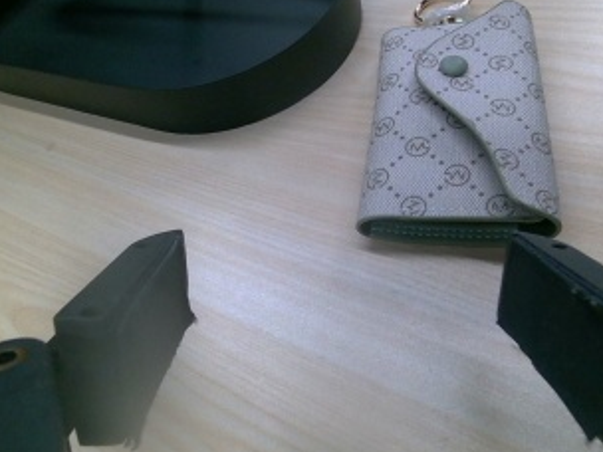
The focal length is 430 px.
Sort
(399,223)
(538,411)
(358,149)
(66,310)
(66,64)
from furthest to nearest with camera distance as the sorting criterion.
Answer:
1. (66,64)
2. (358,149)
3. (399,223)
4. (538,411)
5. (66,310)

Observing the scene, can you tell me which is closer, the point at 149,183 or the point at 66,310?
the point at 66,310

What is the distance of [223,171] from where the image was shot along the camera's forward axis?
19.8 cm

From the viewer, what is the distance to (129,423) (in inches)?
2.78

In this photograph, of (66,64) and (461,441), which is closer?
(461,441)

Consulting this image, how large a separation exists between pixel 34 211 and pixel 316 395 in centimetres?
16.7

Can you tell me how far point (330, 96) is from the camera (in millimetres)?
208

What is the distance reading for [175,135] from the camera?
0.218m

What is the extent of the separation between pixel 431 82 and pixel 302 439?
131 mm

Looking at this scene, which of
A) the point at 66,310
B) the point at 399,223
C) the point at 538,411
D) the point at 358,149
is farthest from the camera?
the point at 358,149

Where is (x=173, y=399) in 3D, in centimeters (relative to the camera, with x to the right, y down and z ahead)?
(-4.4, 6.0, 14.8)

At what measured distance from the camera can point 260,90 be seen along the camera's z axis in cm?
19.6

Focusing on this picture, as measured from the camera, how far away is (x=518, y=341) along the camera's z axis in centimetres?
9.1

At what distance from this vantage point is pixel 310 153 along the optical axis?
192 mm

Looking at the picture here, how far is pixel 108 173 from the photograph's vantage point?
21.4 cm

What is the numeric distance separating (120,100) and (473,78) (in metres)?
0.163

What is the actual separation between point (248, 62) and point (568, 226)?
17.2cm

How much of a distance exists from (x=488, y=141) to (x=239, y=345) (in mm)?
109

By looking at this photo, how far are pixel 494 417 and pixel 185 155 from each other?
6.57 inches

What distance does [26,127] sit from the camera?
0.251 m

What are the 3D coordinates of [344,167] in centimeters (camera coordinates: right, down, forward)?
(1.8, -2.5, 18.3)

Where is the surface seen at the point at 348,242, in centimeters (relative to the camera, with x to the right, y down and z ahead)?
(1.8, 0.6, 16.4)

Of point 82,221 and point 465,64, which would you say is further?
point 82,221
